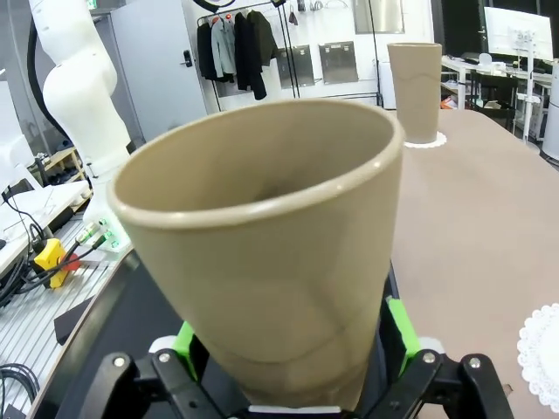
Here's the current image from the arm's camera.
Q1. Camera distance of the spot at pixel column 25, row 155? In centimetres, please. Answer in a sentence.
A1. I'd say 85.4 cm.

Q2. The spot at pixel column 37, row 324 is it farther from camera than the spot at pixel column 172, row 127? Write 1 for yes and 0 for no.
A2. 0

Q3. How much farther from the viewer is the spot at pixel column 302, row 68 than the spot at pixel column 231, row 399? In centimetres, please. Tell me briefly.
A3. 336.8 cm farther.

Q4. What is the Euclidean distance between the spot at pixel column 302, row 68 and the spot at pixel column 25, row 155? In centimetres, please. Tell me briefly.
A4. 336.5 cm

Q5. Which of the spot at pixel column 532, row 270 and the spot at pixel column 233, row 320 is at the greater distance from the camera? Answer in a sentence.
A5. The spot at pixel column 532, row 270 is the more distant one.

